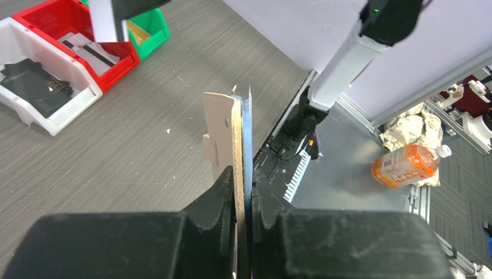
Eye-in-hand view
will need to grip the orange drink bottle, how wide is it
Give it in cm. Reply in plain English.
The real-world width of the orange drink bottle is close to 10.3 cm.
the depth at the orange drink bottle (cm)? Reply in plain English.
The orange drink bottle sits 68.3 cm from the camera.
